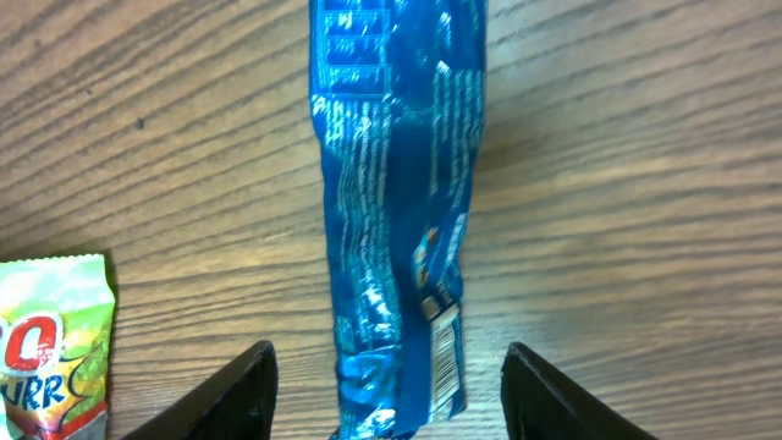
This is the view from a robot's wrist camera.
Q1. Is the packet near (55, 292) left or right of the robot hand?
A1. left

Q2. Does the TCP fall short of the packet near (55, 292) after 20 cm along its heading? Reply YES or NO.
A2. NO

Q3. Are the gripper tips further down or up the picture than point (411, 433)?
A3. up

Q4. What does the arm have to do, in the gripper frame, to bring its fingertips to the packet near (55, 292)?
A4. left by 14.8 cm / down by 3.2 cm / forward by 7.2 cm

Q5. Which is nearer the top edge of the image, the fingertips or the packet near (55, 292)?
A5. the packet near (55, 292)

